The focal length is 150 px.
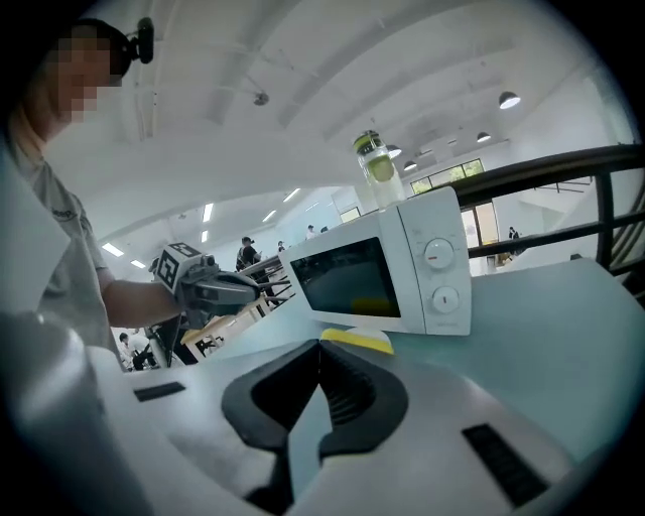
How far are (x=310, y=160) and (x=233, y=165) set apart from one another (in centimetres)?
188.1

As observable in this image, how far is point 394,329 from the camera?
275 mm

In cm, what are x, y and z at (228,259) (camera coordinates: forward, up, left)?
(577.8, 14.3, 394.7)

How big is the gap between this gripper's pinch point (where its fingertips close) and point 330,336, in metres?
0.245

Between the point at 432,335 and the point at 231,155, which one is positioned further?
the point at 231,155

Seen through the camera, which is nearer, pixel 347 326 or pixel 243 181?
pixel 347 326

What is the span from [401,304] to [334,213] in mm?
5586

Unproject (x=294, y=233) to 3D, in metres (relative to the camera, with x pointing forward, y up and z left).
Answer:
(6.208, 1.233, 1.159)

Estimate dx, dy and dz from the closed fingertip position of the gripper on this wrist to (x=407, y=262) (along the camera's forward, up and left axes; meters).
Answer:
(0.099, 0.054, -0.131)

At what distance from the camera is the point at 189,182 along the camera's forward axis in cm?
158.2

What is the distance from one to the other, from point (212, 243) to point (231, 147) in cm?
462.3

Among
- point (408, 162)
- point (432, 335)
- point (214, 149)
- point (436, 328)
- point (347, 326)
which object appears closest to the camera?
point (436, 328)

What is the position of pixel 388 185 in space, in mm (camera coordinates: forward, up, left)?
(269, 153, -130)

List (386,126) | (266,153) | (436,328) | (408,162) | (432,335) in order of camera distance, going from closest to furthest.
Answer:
(436,328) < (432,335) < (266,153) < (386,126) < (408,162)

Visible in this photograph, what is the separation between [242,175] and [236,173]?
0.342 ft

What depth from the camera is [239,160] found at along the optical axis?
209.6 cm

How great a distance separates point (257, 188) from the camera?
2.330 meters

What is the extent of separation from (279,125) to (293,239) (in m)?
4.161

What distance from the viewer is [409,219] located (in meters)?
0.181

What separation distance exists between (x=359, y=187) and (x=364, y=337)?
5.538 m

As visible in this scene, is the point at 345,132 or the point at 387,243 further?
the point at 345,132

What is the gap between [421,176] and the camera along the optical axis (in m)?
5.387

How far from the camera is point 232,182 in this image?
202.6 centimetres

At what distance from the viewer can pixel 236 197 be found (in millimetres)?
2146

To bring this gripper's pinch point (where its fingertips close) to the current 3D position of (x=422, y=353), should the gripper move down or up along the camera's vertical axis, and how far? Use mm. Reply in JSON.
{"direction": "down", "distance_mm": 109}

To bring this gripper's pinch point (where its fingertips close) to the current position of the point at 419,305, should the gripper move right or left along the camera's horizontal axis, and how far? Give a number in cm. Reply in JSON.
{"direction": "right", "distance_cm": 16.4}

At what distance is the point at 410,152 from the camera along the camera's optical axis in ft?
14.912
